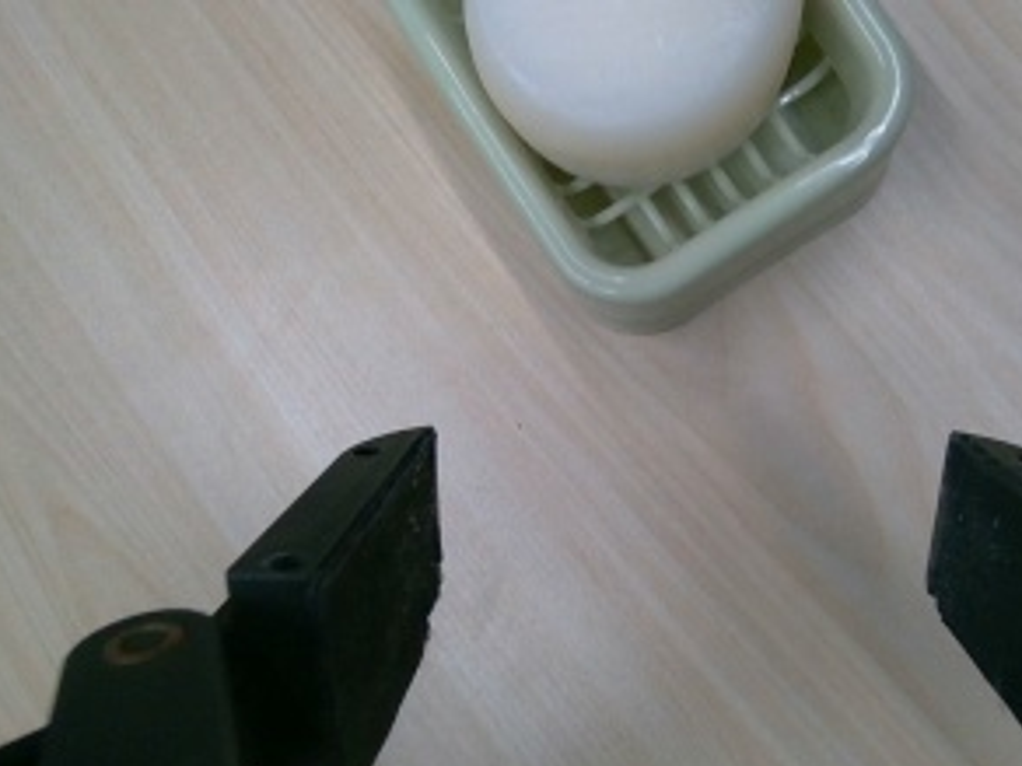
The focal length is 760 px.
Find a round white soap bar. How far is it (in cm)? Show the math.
Position in the image: (631, 82)
Opposite edges: (488, 92), (775, 92)
Size in the image = 775 - 488 = 287 px
Real size: about 5.5 cm
Distance from the camera = focal length * real size / size in the image = 760 * 5.5 / 287 = 14.6 cm
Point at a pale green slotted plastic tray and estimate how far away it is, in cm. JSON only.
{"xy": [652, 250], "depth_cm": 17.3}
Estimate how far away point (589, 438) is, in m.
0.191
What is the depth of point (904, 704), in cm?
18.0
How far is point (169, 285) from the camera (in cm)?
20.7
